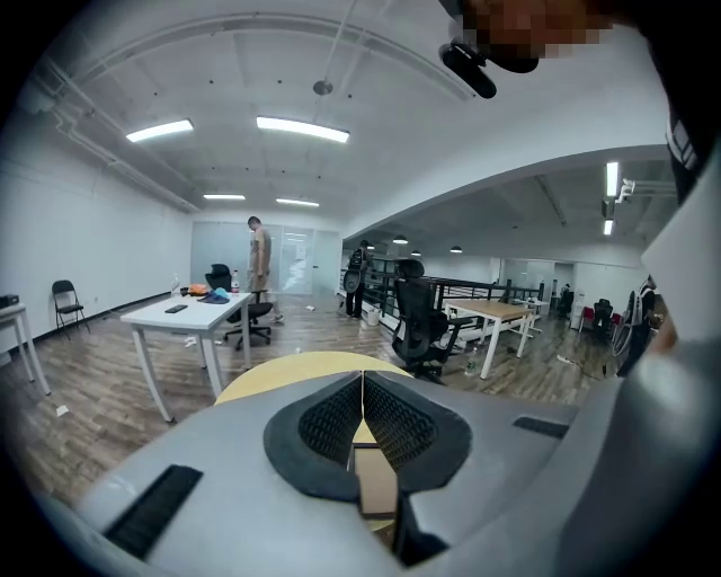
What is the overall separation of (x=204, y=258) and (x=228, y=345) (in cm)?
473.6

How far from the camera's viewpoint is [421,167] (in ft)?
7.564

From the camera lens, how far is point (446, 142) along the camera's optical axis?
179.2cm

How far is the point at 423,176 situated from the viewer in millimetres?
2300

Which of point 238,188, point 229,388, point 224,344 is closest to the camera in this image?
point 229,388

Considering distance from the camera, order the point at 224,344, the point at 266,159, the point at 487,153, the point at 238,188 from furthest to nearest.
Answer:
1. the point at 238,188
2. the point at 266,159
3. the point at 224,344
4. the point at 487,153

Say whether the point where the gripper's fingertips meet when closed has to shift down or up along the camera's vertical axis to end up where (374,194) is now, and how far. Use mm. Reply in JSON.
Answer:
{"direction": "up", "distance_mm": 2379}

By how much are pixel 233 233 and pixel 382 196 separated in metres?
4.989

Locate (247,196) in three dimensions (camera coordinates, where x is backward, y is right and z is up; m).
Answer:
(-4.851, -4.002, 3.215)

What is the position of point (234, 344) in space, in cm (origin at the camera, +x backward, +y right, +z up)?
(-189.4, -168.8, -74.0)

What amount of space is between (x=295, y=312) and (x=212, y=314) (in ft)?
9.749

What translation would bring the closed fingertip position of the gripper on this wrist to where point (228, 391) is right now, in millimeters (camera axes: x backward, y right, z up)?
(-258, -391, -242)

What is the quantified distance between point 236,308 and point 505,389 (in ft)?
8.701

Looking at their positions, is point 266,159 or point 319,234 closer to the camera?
point 266,159

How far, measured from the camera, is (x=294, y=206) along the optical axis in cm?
553.7

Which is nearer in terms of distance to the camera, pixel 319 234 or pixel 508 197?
pixel 508 197

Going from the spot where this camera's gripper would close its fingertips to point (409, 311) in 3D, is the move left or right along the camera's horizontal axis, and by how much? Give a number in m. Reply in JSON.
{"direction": "right", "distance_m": 0.413}

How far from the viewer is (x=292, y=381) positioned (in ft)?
1.579

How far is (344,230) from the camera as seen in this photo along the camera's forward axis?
6280mm

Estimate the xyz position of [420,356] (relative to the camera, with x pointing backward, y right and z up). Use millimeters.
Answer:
(-1269, 469, -545)

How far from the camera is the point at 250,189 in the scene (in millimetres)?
4828

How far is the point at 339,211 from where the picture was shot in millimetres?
6111

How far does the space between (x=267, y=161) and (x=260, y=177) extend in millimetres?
946

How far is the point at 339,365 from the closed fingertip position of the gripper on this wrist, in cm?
56.1

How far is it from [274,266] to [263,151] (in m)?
3.524

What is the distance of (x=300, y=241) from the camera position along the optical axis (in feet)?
18.822

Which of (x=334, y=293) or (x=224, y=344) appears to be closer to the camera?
(x=224, y=344)
